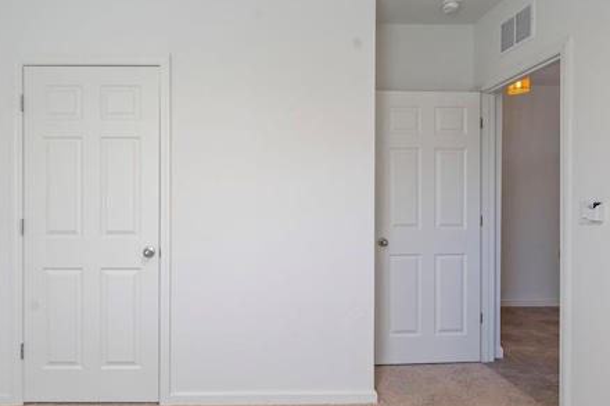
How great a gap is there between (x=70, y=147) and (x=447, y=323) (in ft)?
9.85

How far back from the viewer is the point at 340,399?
242 cm

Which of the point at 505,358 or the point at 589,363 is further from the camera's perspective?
the point at 505,358

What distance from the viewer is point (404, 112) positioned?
10.5 ft

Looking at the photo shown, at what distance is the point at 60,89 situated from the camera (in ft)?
7.52

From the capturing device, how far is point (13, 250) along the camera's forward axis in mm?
2198

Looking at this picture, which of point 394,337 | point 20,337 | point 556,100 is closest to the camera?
point 20,337

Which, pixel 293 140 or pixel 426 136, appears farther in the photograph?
pixel 426 136

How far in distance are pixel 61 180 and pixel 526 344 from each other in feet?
13.3

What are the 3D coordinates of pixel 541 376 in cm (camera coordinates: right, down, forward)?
(169, 127, 304)

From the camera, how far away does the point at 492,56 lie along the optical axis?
125 inches

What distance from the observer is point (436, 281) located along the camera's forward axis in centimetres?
321

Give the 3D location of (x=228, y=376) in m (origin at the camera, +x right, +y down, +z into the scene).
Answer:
(-0.48, 1.08, 2.35)

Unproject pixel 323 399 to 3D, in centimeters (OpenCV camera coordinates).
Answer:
(11, 122, 240)

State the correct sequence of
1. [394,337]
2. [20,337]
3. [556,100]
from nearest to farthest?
1. [20,337]
2. [394,337]
3. [556,100]

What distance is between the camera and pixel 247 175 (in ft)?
7.95

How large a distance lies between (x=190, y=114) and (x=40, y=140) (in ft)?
3.06

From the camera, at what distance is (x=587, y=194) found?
2.27 m

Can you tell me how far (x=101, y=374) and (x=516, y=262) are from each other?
487 centimetres

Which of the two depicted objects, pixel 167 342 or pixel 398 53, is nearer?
pixel 167 342

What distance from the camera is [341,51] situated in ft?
8.28

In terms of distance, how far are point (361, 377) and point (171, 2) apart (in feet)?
8.49

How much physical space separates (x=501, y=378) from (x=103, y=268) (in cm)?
284
